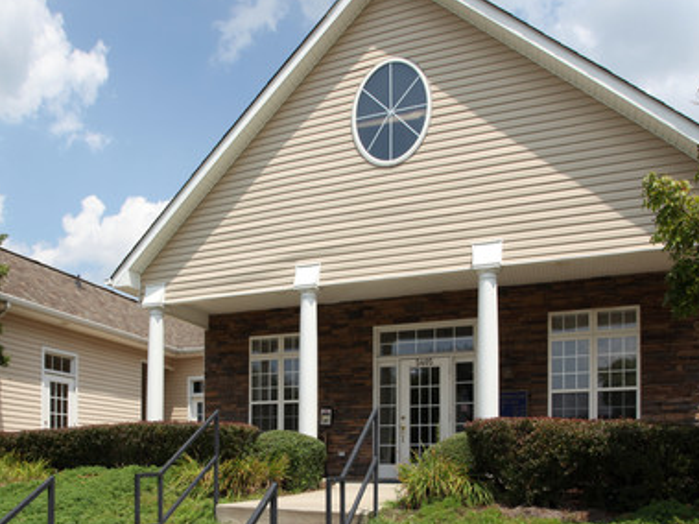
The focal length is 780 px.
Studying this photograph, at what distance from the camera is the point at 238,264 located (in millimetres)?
12700

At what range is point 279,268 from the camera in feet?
40.5

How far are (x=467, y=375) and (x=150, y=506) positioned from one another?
19.3ft

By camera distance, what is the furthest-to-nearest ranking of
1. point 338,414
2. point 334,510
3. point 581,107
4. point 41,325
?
1. point 41,325
2. point 338,414
3. point 581,107
4. point 334,510

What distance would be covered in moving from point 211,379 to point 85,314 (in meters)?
4.87

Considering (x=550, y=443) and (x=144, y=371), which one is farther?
(x=144, y=371)

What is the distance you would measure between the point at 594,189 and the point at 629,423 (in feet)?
11.6

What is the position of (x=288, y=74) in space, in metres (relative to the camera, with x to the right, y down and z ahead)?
(-0.98, -2.98, 12.52)

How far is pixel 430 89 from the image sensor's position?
11.9 m

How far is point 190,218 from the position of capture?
13.2 m

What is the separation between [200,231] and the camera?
42.9ft

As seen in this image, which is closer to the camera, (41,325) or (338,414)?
(338,414)

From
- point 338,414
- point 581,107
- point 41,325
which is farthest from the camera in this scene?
point 41,325

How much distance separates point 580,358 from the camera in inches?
464

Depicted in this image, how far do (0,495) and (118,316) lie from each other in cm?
1043

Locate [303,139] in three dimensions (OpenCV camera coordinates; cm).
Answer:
(-75, -198, 1265)

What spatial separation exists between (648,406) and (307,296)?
5.20 metres

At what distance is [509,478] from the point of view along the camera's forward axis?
28.3ft

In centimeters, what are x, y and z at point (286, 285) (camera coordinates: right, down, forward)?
(-100, 37, 1225)

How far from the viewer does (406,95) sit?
12.1 metres

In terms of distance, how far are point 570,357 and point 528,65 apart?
14.2 ft

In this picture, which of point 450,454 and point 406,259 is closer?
point 450,454

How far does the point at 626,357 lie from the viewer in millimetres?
11499
